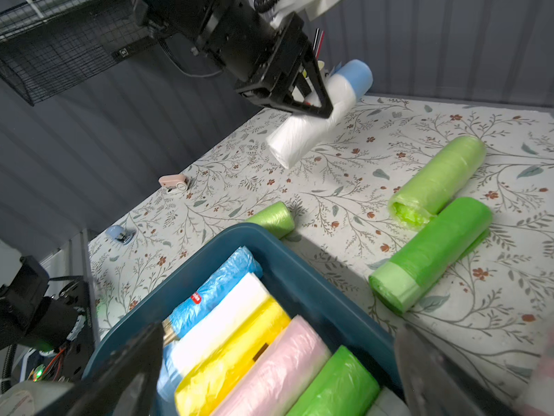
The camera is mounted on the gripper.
<question>Which is further off, the surface at (72, 378) or the surface at (378, 104)?</question>
<answer>It's the surface at (378, 104).</answer>
<question>From the camera's point of view, is the surface at (337, 188) or the surface at (516, 226) farther away?</question>
<answer>The surface at (337, 188), I'd say.</answer>
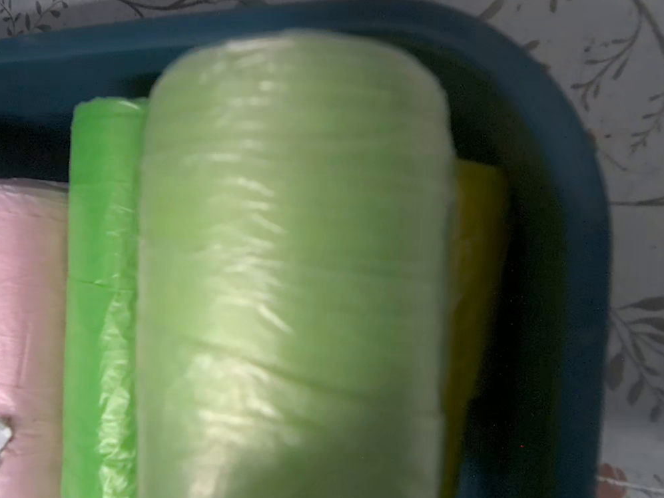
<question>Which is further off, the surface at (447, 30) or the surface at (653, 282)?</question>
<answer>It's the surface at (653, 282).</answer>
<question>From the camera's point of view, is the surface at (549, 413) or the surface at (66, 214) farther away?</question>
<answer>The surface at (66, 214), I'd say.</answer>
